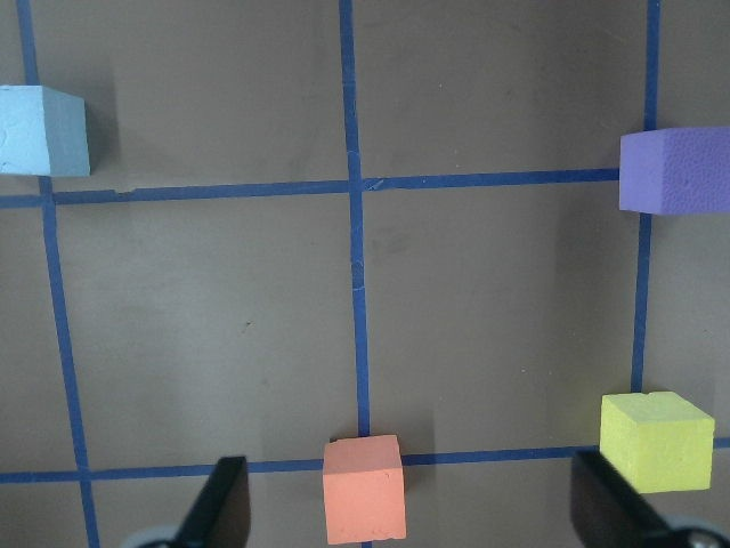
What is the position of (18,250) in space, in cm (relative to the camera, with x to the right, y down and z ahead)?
(-28.1, -1.9, 42.6)

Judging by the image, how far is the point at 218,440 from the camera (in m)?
0.457

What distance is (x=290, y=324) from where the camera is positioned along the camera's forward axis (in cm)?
44.1

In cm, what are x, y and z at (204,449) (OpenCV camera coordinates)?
(-14.1, 15.1, 45.8)

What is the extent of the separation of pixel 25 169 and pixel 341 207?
222 millimetres

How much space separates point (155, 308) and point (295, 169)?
16.3cm

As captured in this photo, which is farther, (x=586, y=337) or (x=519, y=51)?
(x=586, y=337)

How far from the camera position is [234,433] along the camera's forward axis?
0.456 meters

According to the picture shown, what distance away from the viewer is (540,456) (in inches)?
18.37

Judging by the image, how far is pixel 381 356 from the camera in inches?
17.63

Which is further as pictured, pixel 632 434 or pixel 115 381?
pixel 115 381

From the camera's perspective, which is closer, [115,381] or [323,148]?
[323,148]

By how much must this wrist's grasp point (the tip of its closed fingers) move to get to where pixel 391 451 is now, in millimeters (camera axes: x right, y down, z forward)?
(8, 85, 268)

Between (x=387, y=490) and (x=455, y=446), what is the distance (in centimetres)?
8.9

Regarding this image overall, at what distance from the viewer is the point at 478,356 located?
450 millimetres

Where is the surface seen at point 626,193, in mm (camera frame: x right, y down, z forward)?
(203, -63, 414)

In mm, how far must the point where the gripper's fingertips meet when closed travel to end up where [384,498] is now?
267

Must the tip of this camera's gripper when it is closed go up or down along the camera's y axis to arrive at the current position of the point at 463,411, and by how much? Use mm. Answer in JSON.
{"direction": "down", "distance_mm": 61}

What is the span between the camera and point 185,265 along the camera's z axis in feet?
1.413

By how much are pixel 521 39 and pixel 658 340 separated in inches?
10.77

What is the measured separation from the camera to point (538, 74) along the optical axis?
1.350 feet

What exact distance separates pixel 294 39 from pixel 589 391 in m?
0.376

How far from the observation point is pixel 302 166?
1.376 ft

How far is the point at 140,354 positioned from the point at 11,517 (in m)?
0.196

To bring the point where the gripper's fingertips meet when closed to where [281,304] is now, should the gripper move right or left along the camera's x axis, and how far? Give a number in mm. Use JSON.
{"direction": "left", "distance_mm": 83}
